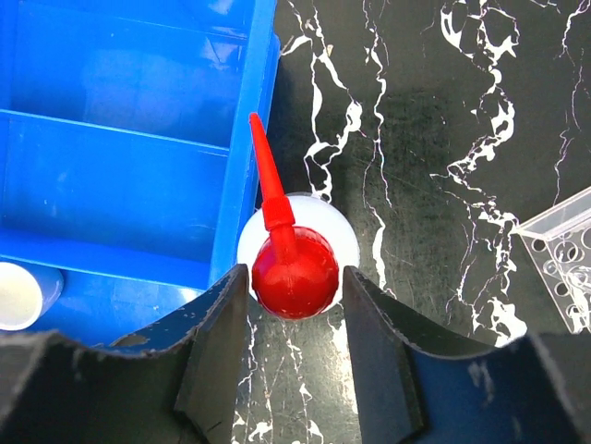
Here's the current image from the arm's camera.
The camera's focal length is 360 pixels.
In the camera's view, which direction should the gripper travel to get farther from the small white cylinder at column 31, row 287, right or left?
Right
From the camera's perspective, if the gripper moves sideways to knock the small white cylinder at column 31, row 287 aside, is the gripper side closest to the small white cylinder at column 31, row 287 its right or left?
Left
